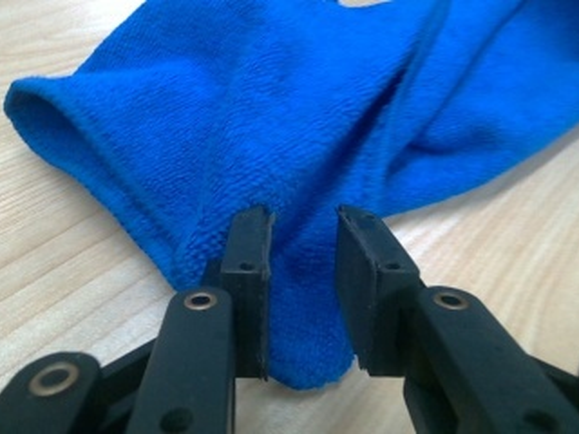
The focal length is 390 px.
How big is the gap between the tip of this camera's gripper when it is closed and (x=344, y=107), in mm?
47

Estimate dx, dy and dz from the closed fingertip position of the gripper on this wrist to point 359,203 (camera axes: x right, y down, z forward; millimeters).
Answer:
(19, -12, 8)

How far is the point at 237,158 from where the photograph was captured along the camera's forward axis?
105 mm

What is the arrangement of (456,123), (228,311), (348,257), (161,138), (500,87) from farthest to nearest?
(500,87) > (456,123) > (161,138) > (348,257) > (228,311)

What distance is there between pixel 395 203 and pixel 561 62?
0.132 meters

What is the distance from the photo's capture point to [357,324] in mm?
82

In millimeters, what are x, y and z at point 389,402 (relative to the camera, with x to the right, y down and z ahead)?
(28, 52, 111)

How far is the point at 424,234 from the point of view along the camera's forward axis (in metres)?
0.141

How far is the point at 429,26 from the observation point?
6.65 inches

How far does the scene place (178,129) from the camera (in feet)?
0.402

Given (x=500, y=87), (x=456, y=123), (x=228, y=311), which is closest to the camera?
(x=228, y=311)

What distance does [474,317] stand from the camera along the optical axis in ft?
0.217

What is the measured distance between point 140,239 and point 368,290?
67 millimetres

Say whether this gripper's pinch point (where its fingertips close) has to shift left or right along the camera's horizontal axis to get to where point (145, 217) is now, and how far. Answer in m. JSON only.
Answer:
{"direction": "left", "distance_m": 0.043}

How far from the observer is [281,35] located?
144 millimetres

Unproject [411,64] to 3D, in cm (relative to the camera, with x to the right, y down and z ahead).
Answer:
(4.7, -6.0, 15.6)

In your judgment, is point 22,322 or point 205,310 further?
point 22,322

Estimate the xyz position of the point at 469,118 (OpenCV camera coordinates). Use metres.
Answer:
(0.069, -0.038, 0.155)

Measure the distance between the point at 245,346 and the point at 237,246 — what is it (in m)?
0.020

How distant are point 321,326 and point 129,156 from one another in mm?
71

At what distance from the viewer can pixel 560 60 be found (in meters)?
0.194

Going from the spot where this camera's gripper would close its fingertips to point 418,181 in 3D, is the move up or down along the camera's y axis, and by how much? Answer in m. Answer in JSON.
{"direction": "up", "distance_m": 0.020}

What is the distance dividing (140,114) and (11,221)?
5.8 centimetres

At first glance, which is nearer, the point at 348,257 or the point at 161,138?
the point at 348,257

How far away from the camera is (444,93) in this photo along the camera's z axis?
15.6 cm

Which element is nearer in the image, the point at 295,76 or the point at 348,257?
the point at 348,257

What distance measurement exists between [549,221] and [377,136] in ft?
0.247
